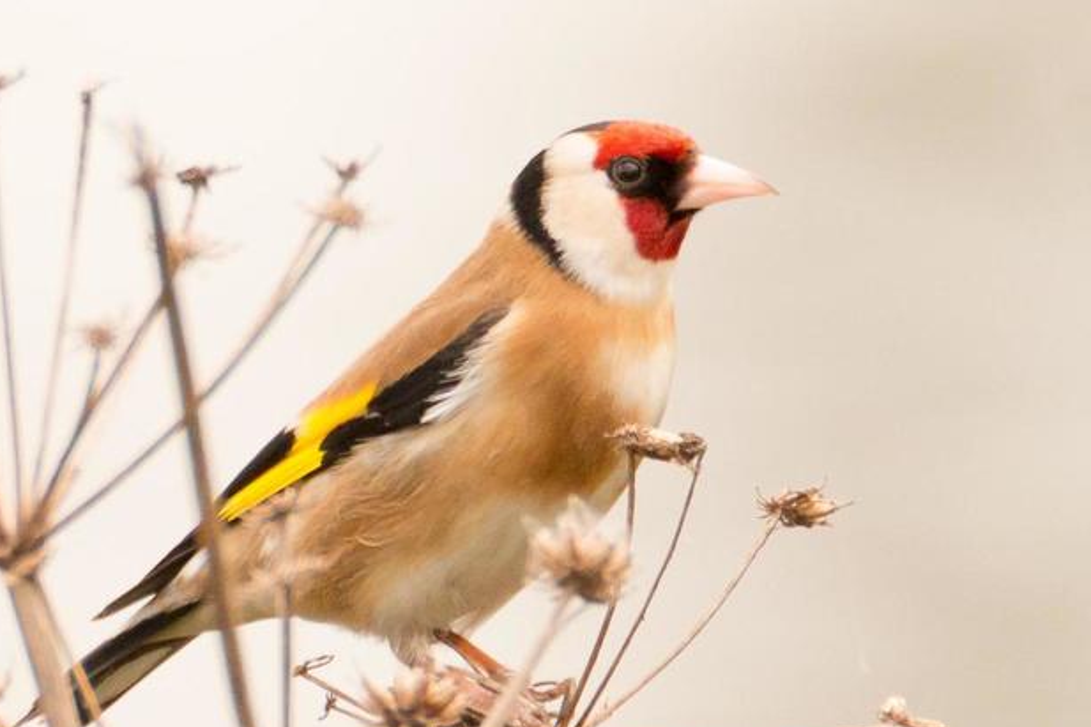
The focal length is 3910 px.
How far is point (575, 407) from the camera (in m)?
0.83
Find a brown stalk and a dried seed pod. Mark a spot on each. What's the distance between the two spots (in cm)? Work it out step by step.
Brown stalk: at (6, 294), depth ≈ 55.6 cm
Dried seed pod: at (579, 558), depth ≈ 51.1 cm
Offset in the image plane ≈ 8.7 cm
Depth offset = 55.6 − 51.1 = 4.5 cm
Distance = √(offset in the image plane² + depth offset²) = √(8.7² + 4.5²) = 9.8 cm
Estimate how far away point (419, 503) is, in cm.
83.0
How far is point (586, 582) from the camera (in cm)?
51.1
